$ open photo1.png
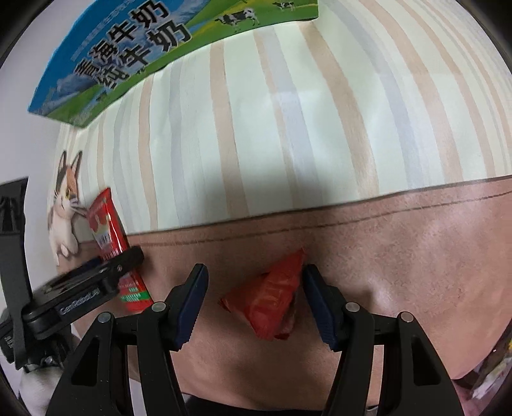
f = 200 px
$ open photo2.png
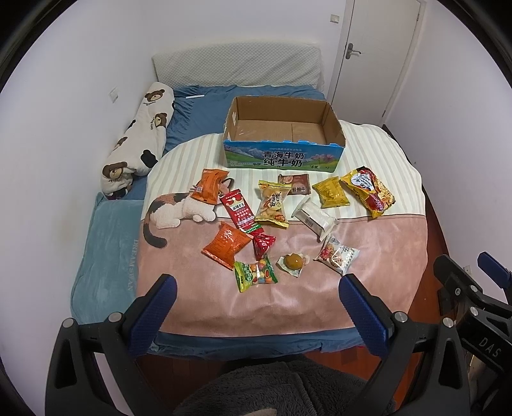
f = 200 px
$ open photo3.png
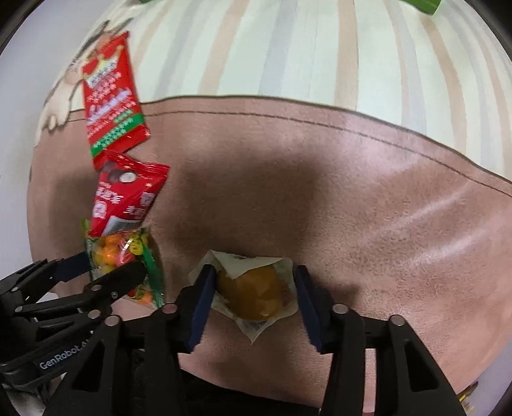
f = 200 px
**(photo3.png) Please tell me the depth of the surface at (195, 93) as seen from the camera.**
About 132 mm

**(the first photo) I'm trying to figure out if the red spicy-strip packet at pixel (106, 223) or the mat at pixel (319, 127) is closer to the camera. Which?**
The mat

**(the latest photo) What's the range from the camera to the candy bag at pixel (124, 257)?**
About 140 mm

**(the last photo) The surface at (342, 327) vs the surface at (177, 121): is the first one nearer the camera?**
Yes

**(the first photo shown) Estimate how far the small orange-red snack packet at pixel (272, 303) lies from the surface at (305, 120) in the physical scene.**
About 107 mm

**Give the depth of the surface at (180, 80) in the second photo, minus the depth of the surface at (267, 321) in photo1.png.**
1285 mm

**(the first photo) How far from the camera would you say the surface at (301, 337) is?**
About 123 mm

